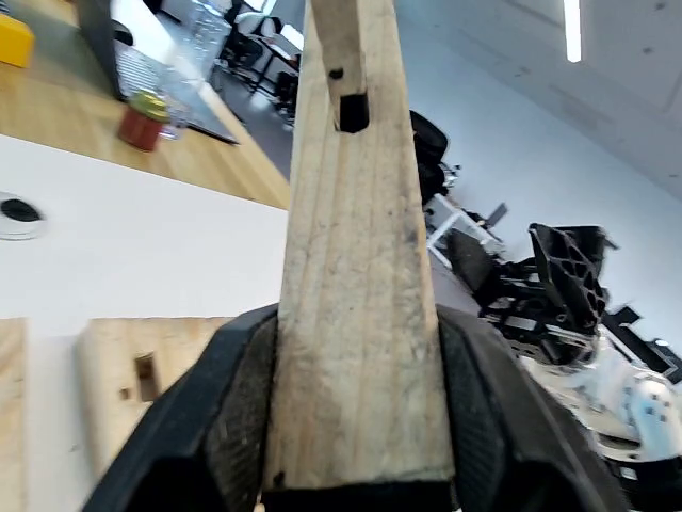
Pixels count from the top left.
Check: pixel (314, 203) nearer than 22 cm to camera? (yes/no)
Yes.
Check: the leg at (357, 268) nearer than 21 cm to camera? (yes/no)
Yes.
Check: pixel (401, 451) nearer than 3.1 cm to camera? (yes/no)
No.
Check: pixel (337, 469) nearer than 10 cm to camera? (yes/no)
Yes.
